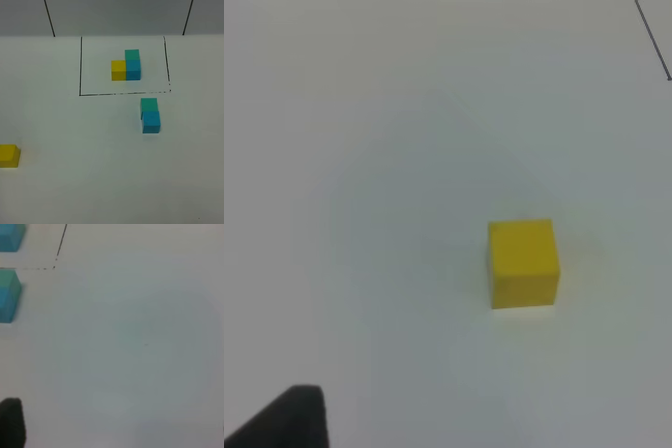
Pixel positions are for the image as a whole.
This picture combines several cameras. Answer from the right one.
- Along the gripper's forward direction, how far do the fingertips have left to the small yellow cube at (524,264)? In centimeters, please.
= 22.8
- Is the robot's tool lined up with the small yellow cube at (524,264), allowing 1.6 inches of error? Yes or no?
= no
